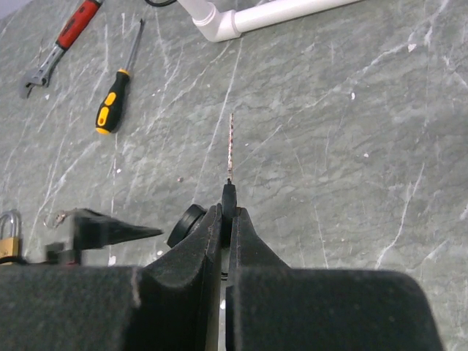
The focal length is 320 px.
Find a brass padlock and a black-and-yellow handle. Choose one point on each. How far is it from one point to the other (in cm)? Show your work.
Brass padlock: at (4, 248), depth ≈ 50.6 cm
Black-and-yellow handle: at (109, 117), depth ≈ 46.0 cm
Gap across the image ≈ 27.7 cm
Depth gap = 50.6 - 46.0 = 4.6 cm
Total distance = sqrt(gap across the image^2 + depth gap^2) = sqrt(27.7^2 + 4.6^2) = 28.1 cm
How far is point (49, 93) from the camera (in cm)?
58.1
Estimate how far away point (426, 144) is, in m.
0.297
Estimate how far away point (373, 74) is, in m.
0.335
